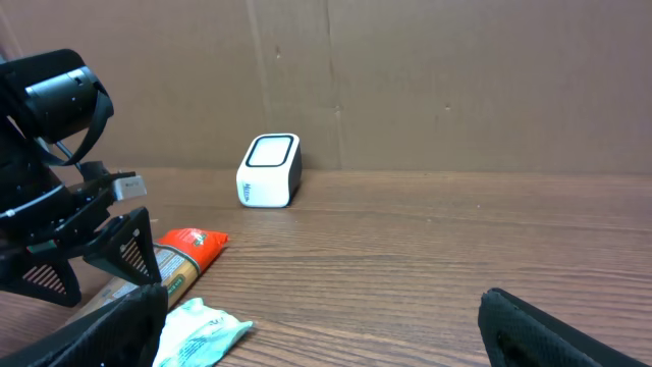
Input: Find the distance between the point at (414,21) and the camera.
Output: The camera is 52.3 centimetres from the point at (414,21).
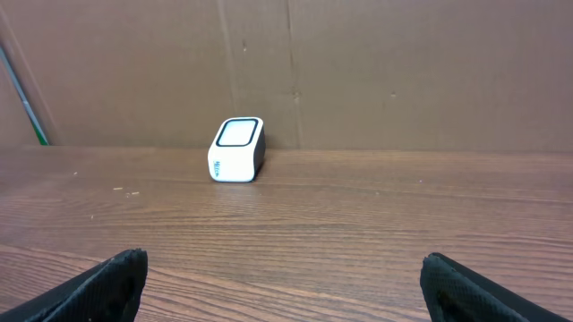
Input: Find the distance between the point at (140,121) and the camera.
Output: The camera is 77.4 centimetres from the point at (140,121).
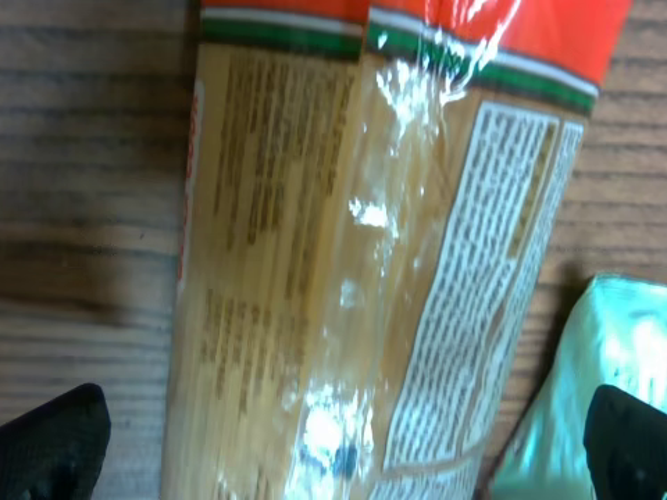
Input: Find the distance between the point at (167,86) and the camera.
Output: The camera is 9.8 centimetres from the point at (167,86).
